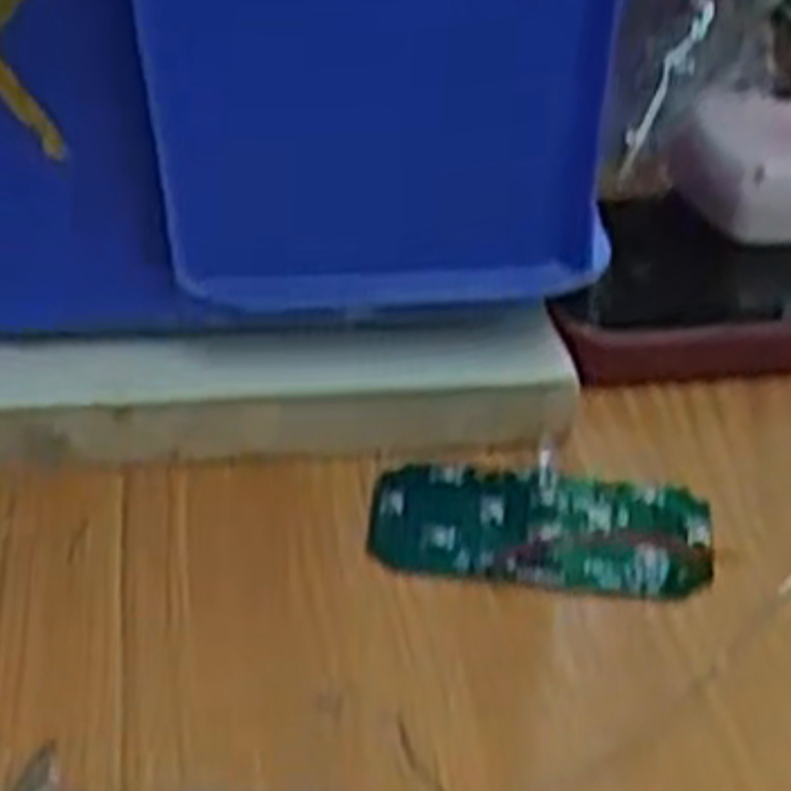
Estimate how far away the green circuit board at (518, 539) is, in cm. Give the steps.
Edges: (369, 508), (713, 547)
Actual span ≈ 7.6 cm
Span in the image = √((713 - 369)² + (547 - 508)²) = 346 px
Focal length ≈ 1640 px
Depth = focal length · actual span / span in the image = 1640 · 7.6 / 346 = 36.0 cm
